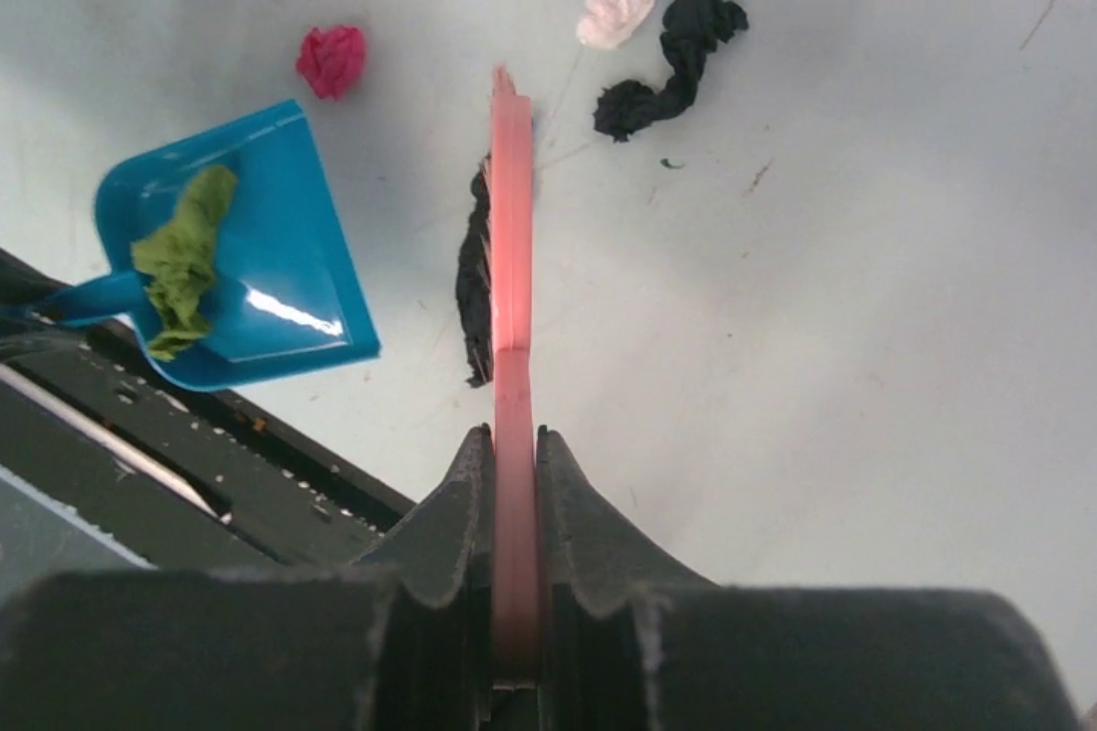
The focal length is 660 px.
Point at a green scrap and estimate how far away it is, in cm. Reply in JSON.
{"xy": [175, 252], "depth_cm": 31.0}
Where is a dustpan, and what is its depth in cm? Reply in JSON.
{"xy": [284, 308], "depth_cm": 33.1}
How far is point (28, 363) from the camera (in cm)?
44.6
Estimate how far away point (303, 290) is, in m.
0.327
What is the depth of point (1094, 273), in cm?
32.6
